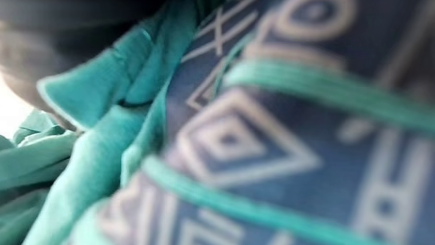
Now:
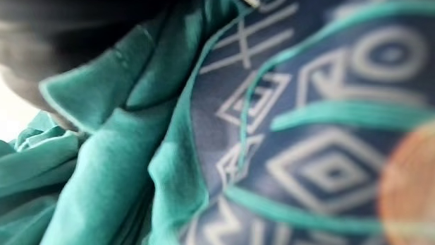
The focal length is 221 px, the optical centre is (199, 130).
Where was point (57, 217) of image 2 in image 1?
on the gripper
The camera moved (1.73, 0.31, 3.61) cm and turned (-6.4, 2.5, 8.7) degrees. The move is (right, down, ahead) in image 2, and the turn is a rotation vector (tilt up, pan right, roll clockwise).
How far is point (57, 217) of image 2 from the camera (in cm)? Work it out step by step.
Match in image 1: it moves with the camera, so can't triangulate
Depth ≈ 6.0 cm
